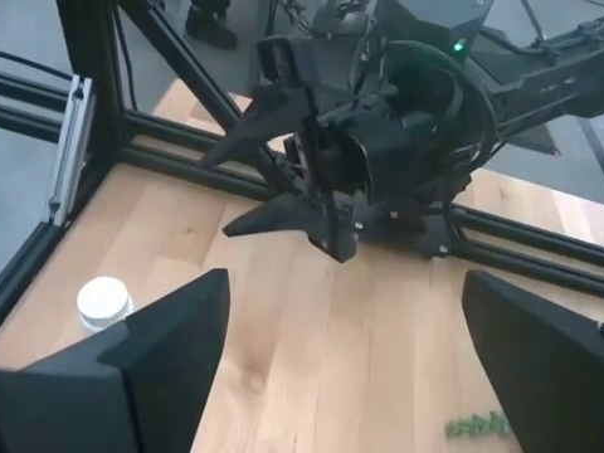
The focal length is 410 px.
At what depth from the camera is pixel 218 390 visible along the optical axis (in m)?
0.36

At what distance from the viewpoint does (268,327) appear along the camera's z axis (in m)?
0.41

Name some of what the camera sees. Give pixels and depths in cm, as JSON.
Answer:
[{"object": "bottle", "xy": [105, 302], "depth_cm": 31.5}]

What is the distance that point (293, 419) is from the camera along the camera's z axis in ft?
1.18

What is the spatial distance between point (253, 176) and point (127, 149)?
15.1 centimetres

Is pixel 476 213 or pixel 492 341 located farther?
pixel 476 213

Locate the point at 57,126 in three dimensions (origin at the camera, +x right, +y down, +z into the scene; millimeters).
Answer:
(-291, -119, 486)

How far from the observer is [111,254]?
417 millimetres

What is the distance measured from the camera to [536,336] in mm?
74

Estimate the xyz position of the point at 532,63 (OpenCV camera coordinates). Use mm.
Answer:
(213, -150, 371)

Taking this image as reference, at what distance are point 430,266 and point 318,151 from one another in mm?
264

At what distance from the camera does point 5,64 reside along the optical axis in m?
0.52

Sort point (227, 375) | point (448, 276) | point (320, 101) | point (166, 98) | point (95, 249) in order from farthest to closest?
point (166, 98)
point (448, 276)
point (95, 249)
point (227, 375)
point (320, 101)

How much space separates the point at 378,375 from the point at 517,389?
338mm

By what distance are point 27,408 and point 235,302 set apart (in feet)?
1.24

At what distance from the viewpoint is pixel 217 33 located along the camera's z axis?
176.4 centimetres

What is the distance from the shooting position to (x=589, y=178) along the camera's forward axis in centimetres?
220.6

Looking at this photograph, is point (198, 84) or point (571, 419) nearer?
point (571, 419)
